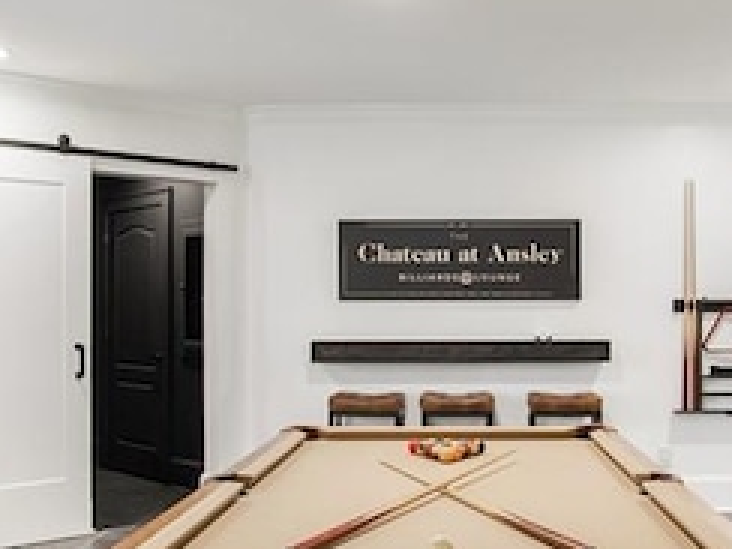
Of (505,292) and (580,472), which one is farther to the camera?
(505,292)

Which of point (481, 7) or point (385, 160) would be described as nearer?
point (481, 7)

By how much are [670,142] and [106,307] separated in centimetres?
465

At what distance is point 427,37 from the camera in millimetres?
4404

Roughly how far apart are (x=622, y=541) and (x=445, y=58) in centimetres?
328

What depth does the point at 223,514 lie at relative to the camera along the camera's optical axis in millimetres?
2318

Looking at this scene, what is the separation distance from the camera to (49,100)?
5.44m

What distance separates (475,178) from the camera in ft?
19.2

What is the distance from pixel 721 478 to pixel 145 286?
446 centimetres

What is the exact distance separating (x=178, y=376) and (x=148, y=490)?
86 cm

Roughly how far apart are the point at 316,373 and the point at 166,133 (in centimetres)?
173

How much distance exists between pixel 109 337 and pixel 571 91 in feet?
14.3

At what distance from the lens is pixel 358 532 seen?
2.11 meters

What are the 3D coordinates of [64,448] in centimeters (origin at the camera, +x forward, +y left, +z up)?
(533, 168, -99)

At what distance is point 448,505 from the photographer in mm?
2420

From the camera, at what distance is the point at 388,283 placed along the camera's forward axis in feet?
19.1

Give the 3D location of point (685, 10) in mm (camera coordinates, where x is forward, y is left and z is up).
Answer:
(3911, -1375, 1125)

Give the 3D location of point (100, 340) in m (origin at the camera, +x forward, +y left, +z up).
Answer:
(7.76, 2.14, -0.55)

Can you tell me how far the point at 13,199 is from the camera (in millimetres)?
5243

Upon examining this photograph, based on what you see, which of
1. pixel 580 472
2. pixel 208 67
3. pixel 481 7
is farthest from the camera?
pixel 208 67

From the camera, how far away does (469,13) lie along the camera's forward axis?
4.03m

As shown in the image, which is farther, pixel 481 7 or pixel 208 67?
pixel 208 67

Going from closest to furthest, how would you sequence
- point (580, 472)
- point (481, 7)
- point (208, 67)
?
point (580, 472), point (481, 7), point (208, 67)
